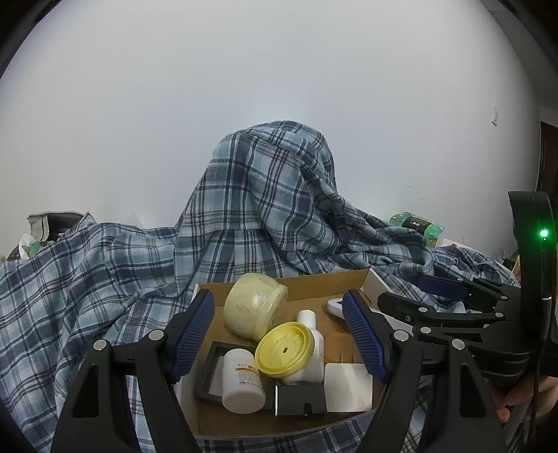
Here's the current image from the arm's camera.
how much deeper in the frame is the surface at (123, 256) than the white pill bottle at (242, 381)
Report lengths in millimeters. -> about 110 mm
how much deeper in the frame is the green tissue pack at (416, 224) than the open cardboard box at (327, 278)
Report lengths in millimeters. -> about 143 mm
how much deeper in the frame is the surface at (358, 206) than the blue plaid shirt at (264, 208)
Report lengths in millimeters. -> about 241 mm
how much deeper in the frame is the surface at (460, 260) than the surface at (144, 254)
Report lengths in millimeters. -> about 82 mm
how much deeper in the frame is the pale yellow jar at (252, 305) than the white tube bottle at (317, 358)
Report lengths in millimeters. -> about 29 mm
